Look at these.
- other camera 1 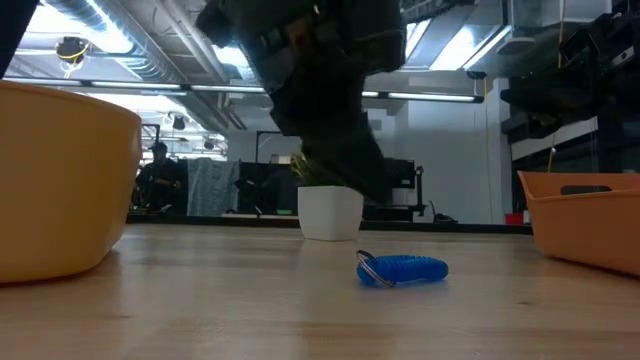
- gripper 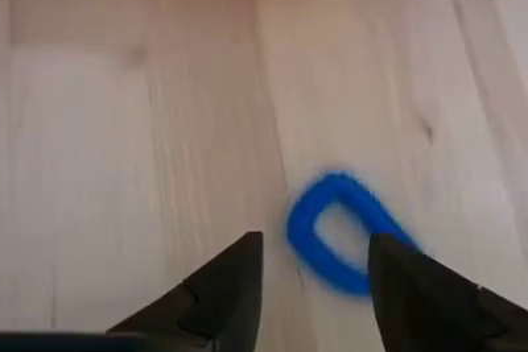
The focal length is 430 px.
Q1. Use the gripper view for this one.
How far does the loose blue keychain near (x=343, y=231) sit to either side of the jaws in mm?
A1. For the loose blue keychain near (x=343, y=231): 14 millimeters to the right.

